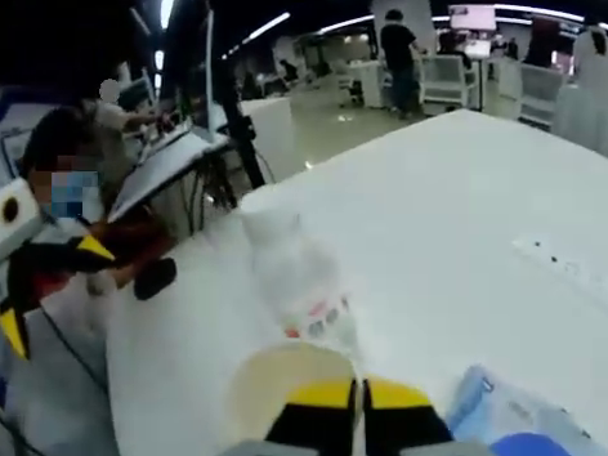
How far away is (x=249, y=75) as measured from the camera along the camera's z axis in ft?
16.427

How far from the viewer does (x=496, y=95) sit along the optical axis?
365.9 centimetres

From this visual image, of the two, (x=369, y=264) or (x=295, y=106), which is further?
(x=295, y=106)

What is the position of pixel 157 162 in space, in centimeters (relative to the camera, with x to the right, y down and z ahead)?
(-35.6, -16.2, 57.2)

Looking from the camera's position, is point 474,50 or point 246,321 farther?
point 474,50

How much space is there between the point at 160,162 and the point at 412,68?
10.513 ft

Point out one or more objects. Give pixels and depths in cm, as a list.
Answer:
- bottle (299, 287): 15.9 cm
- desk (487, 204): 35.3 cm

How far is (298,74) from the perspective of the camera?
5202 mm

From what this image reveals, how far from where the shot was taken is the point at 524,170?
1.315 ft

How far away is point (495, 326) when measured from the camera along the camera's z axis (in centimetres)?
20.4

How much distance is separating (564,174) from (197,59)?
0.793 metres

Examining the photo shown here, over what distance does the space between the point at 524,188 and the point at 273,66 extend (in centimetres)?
584.3

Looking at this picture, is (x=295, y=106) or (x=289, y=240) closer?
(x=289, y=240)

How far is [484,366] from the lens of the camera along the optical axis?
0.586 feet

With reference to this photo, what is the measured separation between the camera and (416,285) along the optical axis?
10.94 inches

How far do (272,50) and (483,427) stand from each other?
6.180 metres

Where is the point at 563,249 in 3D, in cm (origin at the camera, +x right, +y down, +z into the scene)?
(34.2, 1.6, 23.7)

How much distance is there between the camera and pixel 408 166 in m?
0.503
